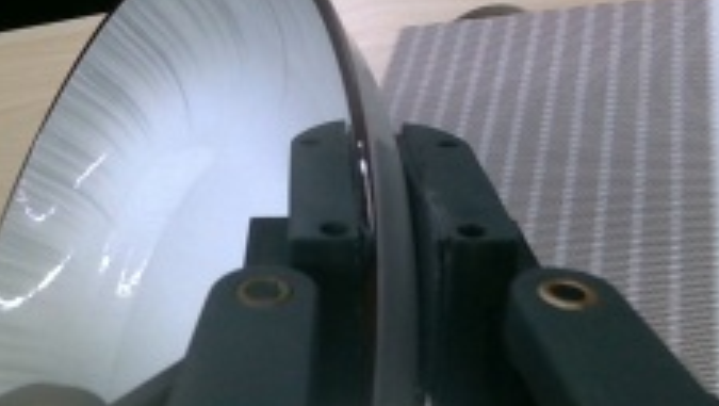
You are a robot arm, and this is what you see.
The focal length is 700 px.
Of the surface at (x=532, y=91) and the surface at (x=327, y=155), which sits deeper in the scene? the surface at (x=532, y=91)
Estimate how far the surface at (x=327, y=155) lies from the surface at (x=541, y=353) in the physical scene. 43 millimetres
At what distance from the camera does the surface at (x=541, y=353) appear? 64 millimetres
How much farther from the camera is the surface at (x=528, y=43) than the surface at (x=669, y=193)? 77 millimetres
